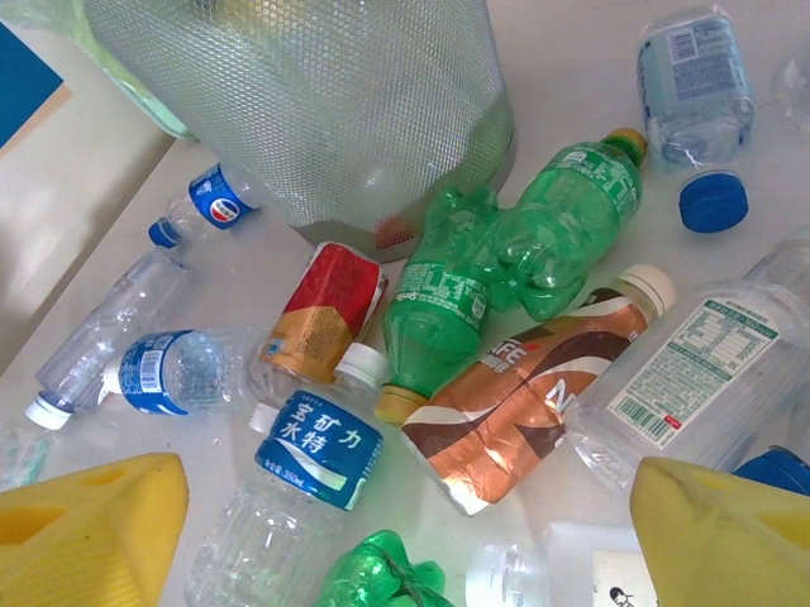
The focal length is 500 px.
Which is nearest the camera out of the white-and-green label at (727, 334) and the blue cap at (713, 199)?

The white-and-green label.

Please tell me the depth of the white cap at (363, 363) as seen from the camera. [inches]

Approx. 11.7 in.

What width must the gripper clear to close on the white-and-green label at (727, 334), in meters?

Approx. 0.028 m.

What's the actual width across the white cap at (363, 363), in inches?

Approx. 0.8 in.

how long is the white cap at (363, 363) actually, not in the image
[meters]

Approx. 0.029 m.

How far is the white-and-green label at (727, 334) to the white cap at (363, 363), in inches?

Approx. 7.3 in.

